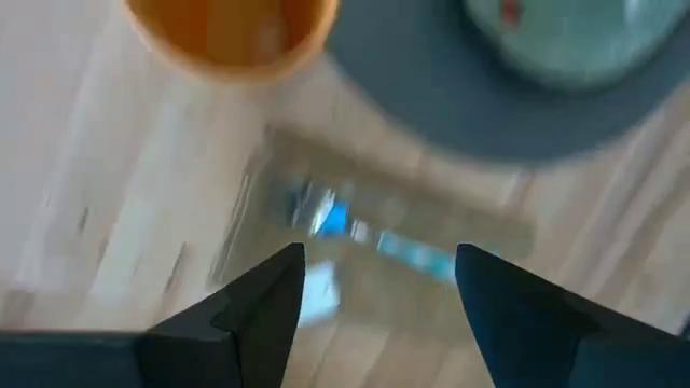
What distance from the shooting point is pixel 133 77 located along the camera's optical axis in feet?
0.698

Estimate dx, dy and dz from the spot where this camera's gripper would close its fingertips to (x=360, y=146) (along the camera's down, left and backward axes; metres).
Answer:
(-0.055, 0.001, -0.142)

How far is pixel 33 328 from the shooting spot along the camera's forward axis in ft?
0.769

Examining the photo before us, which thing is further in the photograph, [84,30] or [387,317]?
[387,317]

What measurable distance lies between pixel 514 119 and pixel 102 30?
28.5cm

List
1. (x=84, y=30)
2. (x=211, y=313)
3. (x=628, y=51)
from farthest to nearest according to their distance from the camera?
(x=628, y=51)
(x=84, y=30)
(x=211, y=313)

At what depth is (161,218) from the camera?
0.235 meters

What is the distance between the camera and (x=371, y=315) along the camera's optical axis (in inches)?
11.41

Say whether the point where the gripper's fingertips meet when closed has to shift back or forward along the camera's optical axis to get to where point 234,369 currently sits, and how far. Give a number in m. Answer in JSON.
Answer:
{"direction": "back", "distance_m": 0.052}

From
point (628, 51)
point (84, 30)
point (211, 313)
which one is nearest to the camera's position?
point (211, 313)

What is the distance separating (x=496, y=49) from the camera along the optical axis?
252mm

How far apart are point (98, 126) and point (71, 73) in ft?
0.107

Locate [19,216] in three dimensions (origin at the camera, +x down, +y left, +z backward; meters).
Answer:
(0.012, 0.205, -0.217)

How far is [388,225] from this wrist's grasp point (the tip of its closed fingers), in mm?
158

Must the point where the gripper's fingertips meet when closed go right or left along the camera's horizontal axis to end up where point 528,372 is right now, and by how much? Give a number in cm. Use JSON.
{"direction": "right", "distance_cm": 2.6}

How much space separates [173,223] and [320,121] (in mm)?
123

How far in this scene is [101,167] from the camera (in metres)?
0.220

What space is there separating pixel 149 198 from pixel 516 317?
0.231 m

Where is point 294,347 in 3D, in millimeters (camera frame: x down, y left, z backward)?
(122, 42, -281)

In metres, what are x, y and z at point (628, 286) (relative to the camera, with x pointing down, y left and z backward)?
(0.091, -0.285, -0.351)

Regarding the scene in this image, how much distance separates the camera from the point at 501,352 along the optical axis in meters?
0.079

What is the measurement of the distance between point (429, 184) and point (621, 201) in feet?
0.655

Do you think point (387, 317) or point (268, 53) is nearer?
point (268, 53)

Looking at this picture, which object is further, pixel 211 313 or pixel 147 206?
pixel 147 206

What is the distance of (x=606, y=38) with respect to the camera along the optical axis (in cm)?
26.4

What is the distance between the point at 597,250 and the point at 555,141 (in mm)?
127

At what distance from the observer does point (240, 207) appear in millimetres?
240
